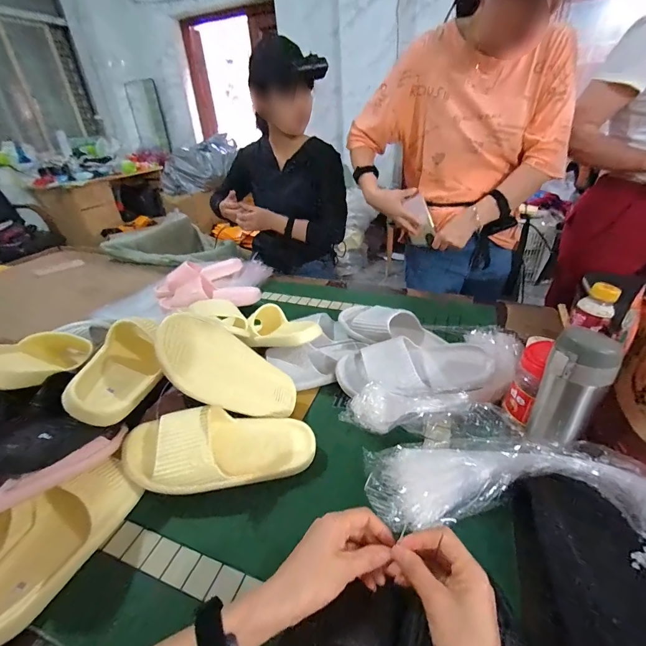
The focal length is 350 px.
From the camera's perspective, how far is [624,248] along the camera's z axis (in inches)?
39.39

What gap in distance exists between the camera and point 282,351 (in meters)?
0.70

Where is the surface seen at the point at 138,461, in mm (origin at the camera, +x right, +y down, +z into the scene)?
(-253, 190, 478)

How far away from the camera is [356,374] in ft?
2.12

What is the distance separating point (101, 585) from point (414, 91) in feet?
3.41

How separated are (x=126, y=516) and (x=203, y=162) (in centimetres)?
243.5

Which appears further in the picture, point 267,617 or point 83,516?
point 83,516

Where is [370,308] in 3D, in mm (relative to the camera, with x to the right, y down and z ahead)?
(106, -31, 775)

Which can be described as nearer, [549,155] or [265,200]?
[549,155]

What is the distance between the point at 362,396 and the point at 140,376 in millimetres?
345

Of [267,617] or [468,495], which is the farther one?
[468,495]

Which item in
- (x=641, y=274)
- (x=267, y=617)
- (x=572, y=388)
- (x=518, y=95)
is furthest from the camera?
(x=641, y=274)

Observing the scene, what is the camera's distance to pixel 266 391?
0.58 metres

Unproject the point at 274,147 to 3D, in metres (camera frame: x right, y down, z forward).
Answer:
(-0.156, -0.568, 1.129)

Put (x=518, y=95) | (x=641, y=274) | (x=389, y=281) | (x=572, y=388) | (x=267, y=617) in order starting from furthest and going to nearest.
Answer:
(x=389, y=281) > (x=641, y=274) > (x=518, y=95) > (x=572, y=388) > (x=267, y=617)

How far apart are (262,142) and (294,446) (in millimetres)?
1050

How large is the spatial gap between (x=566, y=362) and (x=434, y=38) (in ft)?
2.55

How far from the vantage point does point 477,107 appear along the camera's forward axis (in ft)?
2.56

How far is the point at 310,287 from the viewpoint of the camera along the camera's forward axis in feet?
3.56

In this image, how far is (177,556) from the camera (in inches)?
16.72

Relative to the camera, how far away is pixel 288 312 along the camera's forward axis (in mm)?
953

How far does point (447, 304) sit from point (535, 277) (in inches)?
66.70

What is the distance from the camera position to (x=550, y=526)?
0.41 m
